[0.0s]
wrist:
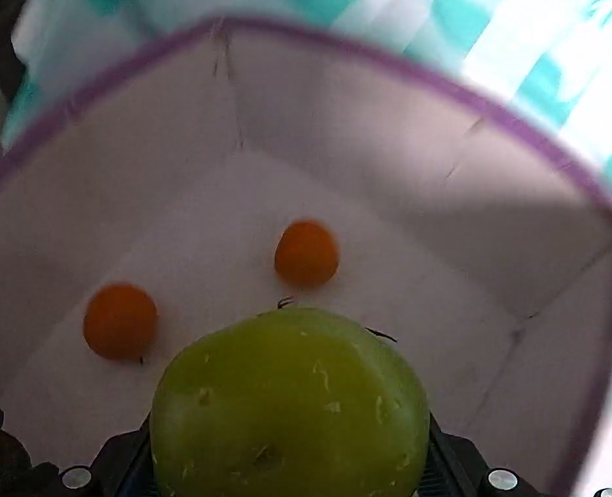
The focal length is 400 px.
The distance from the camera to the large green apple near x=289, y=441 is 64 mm.
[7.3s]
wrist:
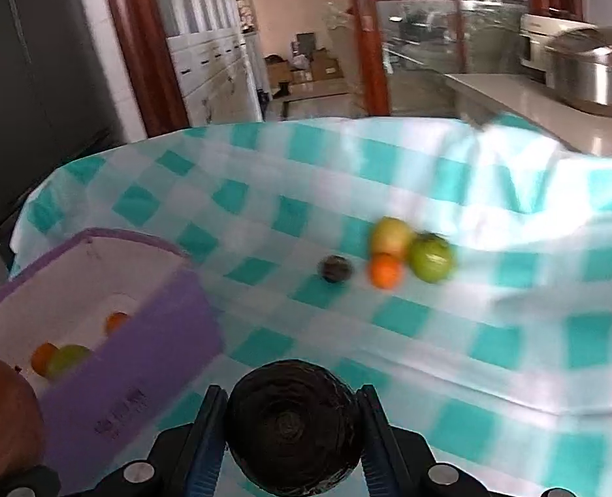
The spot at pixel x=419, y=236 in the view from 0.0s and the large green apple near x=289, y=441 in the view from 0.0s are 207 mm apart.
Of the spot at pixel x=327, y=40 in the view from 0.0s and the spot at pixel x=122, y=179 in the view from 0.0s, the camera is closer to the spot at pixel x=327, y=40 in the view from 0.0s.
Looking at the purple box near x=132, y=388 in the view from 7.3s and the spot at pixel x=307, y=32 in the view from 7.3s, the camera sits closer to the purple box near x=132, y=388 in the view from 7.3s.
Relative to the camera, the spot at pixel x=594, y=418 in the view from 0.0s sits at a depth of 96 mm.
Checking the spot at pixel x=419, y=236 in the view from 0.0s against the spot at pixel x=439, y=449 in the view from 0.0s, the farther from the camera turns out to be the spot at pixel x=419, y=236 in the view from 0.0s.
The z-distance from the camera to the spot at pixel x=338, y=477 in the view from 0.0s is 64 mm.
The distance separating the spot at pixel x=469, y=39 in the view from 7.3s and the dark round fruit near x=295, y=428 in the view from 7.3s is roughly 1558 mm.
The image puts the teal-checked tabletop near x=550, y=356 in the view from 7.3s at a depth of 324 mm.
